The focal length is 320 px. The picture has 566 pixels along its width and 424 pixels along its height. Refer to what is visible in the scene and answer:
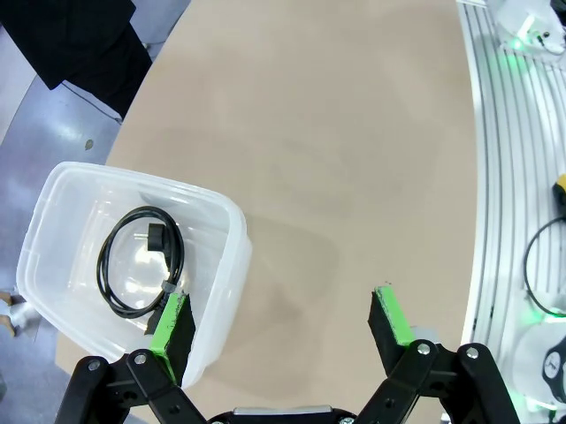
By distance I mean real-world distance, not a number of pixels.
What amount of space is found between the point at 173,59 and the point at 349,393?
25.30 inches

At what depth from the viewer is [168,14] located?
1991 mm

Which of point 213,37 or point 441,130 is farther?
point 213,37

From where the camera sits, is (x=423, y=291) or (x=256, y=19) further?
(x=256, y=19)

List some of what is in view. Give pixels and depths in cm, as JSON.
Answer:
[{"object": "bin", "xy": [133, 177], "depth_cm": 35.5}]

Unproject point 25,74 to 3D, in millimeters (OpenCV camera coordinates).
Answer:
(-2478, -1376, 2136)

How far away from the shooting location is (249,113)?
0.478 m

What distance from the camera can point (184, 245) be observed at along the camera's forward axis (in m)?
0.426

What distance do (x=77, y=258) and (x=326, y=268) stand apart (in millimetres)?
396

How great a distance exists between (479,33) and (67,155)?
2.313m

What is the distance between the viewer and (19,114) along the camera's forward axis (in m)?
2.205

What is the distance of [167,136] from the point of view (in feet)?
1.639

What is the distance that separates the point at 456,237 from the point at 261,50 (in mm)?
440

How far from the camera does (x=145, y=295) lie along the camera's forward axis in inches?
16.40

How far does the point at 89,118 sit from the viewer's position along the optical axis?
1868 millimetres

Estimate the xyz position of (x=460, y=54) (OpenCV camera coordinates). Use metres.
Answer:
(0.305, -0.280, 0.441)

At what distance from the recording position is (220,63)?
1.733ft

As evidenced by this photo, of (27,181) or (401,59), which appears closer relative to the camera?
(401,59)
